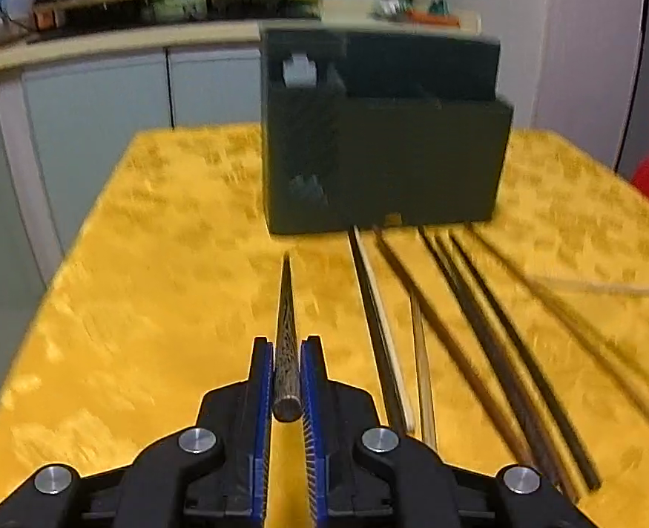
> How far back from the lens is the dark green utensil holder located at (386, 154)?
The depth is 348mm.
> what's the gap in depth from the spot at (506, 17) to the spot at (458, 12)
About 194mm further away.
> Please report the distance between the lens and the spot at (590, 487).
It's roughly 190mm from the lens.
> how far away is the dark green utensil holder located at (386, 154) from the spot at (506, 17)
About 804mm, straight-line.
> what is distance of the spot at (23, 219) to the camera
Approximately 1030mm.
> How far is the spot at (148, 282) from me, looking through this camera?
Close to 318mm.
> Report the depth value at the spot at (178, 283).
That's 320mm.
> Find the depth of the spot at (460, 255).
The camera is 365mm from the spot at (460, 255).
